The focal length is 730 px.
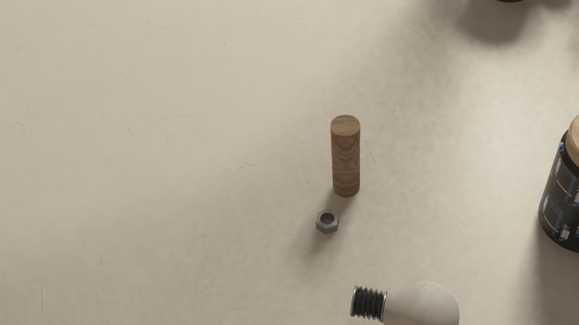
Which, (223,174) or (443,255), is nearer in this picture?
(443,255)

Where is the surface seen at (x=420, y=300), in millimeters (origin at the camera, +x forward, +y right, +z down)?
(551, 99, 104)

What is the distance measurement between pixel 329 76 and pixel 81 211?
293 millimetres

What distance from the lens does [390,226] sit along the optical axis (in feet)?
2.156

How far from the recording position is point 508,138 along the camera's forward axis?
2.337 feet

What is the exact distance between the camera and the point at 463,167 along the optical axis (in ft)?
2.274

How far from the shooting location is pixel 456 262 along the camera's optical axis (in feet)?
2.062

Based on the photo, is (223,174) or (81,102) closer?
(223,174)

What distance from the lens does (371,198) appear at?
678 mm

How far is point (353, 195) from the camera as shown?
0.680m

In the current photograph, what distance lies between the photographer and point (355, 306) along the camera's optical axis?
1.885 ft

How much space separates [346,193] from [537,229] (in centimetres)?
17.2

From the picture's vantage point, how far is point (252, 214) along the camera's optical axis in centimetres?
67.6

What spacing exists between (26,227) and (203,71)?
252 millimetres

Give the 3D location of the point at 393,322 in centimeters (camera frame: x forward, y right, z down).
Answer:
(56.1, 8.0, 12.3)

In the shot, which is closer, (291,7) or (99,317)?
(99,317)

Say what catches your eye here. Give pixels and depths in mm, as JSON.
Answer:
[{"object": "cylinder", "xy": [346, 155], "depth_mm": 633}, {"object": "bulb", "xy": [407, 305], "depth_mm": 554}, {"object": "nut", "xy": [327, 216], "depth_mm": 663}]

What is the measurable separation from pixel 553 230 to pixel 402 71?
0.811 ft
